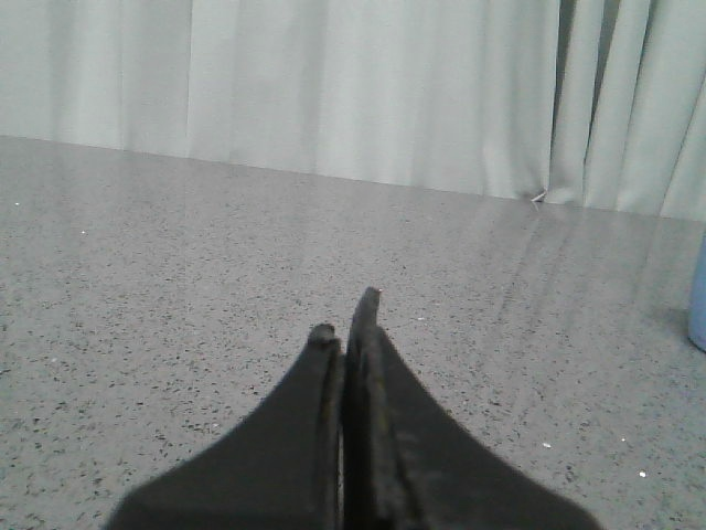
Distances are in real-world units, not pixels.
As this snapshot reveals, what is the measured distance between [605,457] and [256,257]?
292mm

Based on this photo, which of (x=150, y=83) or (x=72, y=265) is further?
(x=150, y=83)

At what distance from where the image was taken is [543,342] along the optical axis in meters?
0.371

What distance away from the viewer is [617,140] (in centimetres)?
77.7

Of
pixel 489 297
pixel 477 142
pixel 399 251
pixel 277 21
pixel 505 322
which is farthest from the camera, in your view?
pixel 477 142

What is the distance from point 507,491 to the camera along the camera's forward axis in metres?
0.062

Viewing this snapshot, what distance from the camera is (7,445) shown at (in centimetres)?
22.3

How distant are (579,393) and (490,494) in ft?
0.937

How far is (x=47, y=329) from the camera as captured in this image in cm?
31.0

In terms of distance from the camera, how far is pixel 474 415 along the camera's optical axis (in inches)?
11.13

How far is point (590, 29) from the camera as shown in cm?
71.7

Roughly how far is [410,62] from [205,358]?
0.549m

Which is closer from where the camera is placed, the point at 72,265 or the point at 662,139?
the point at 72,265

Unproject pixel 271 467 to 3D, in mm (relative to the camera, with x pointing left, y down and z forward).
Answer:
(10, 27, 64)

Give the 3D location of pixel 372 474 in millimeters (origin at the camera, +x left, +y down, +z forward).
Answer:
(-2, 30, 71)

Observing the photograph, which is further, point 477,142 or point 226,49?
point 477,142

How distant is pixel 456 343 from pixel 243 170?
477 mm

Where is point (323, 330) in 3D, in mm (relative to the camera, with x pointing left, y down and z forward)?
(6, 19, 115)

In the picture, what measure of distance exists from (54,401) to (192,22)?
58.1 centimetres

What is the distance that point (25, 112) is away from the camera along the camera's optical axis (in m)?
0.743

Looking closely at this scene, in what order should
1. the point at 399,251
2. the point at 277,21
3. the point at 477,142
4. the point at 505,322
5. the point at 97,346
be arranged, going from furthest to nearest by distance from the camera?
1. the point at 477,142
2. the point at 277,21
3. the point at 399,251
4. the point at 505,322
5. the point at 97,346

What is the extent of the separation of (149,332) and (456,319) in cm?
20.5

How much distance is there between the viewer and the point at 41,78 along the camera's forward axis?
28.67 inches
